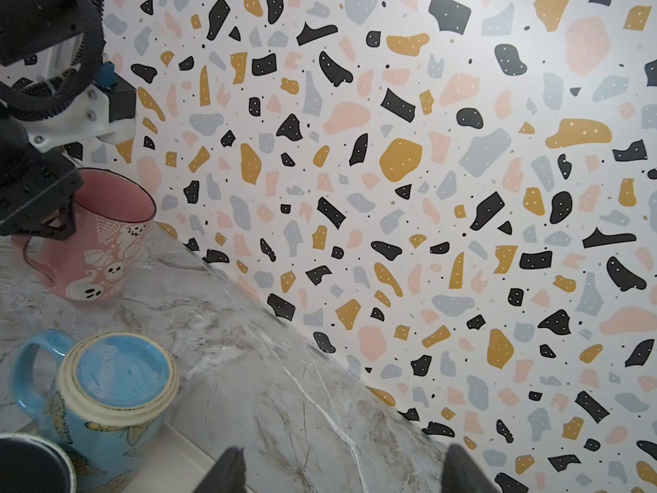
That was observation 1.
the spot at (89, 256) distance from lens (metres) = 0.378
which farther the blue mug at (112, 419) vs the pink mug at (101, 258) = pink mug
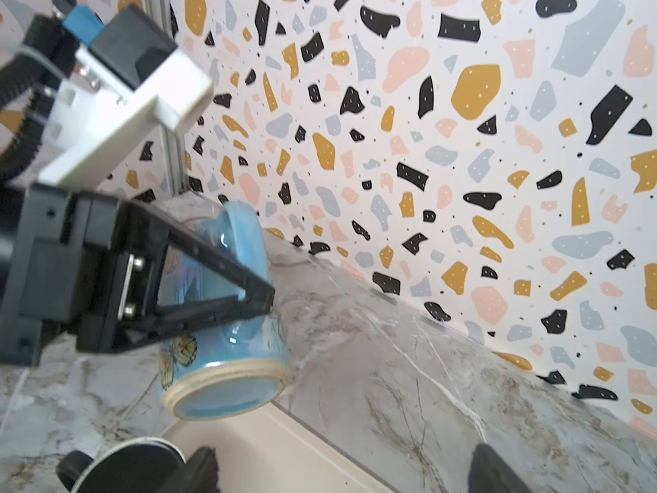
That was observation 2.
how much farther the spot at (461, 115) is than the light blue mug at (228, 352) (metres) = 0.271
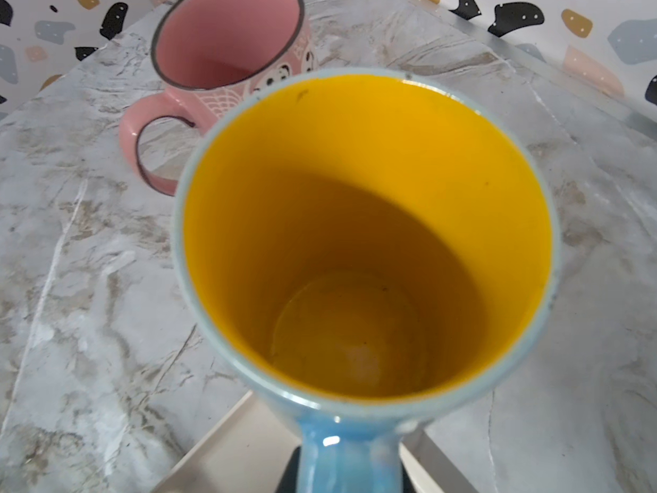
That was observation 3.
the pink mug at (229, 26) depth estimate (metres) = 0.233
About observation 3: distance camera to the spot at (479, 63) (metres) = 0.312
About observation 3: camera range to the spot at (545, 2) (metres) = 0.295
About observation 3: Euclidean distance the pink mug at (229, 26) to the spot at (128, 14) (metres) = 0.354
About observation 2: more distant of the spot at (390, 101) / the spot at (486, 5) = spot at (390, 101)
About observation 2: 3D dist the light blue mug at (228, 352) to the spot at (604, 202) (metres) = 0.462
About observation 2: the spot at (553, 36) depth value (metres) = 0.397
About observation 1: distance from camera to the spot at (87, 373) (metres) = 0.269
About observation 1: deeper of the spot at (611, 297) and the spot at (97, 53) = spot at (611, 297)
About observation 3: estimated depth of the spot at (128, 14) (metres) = 0.486
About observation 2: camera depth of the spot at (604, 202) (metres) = 0.423
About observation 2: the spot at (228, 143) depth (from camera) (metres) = 0.737
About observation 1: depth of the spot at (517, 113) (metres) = 0.489
